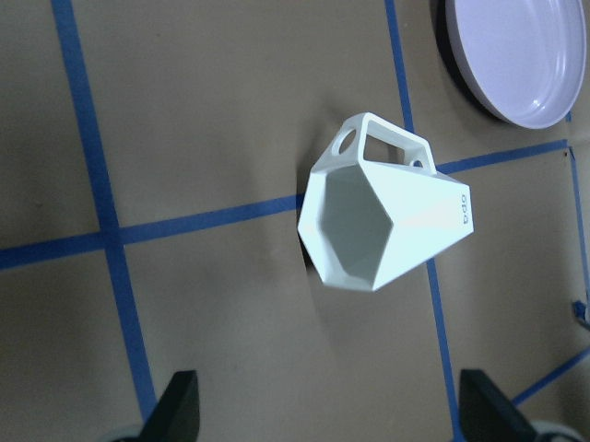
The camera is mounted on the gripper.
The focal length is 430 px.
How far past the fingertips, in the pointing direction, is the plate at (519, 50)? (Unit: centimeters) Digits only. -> 28.5
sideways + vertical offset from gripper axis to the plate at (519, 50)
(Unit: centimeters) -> right 20.9; up 20.1
